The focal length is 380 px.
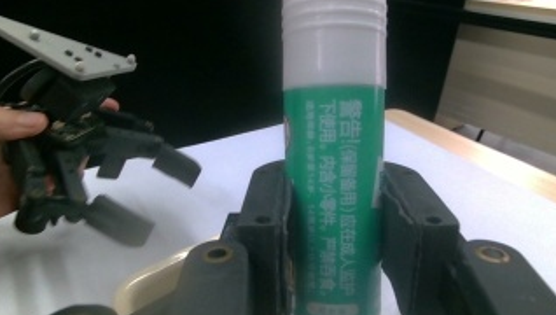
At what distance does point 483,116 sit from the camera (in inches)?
59.12

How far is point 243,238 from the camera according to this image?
0.073 metres

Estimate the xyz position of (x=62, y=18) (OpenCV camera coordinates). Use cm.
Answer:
(-34.9, -22.5, 63.9)

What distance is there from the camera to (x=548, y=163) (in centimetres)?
183.0

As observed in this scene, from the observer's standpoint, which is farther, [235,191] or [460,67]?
[460,67]

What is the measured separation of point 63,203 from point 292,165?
0.194 m

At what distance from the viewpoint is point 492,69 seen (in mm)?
1421

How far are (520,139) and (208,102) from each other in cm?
121.4

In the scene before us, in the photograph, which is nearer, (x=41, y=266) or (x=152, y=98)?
(x=41, y=266)

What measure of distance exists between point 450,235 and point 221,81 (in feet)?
2.593

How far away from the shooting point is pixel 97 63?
0.263 meters

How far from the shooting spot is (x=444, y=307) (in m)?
0.070

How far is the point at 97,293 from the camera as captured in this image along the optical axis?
0.296 meters

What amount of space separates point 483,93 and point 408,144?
118.8 cm

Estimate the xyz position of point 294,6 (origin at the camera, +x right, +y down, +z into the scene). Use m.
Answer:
(0.004, -0.036, 0.090)

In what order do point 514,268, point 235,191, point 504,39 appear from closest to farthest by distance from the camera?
point 514,268 < point 235,191 < point 504,39

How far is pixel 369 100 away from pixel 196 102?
75.2 cm

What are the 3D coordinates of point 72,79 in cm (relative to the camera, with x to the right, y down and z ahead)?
(-13.3, -5.0, 25.5)

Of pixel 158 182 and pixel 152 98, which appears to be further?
pixel 152 98

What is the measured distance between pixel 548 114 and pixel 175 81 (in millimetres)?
1269

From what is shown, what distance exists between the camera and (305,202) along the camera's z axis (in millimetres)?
93

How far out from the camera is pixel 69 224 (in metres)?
0.371

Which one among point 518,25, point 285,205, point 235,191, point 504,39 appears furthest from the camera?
point 504,39
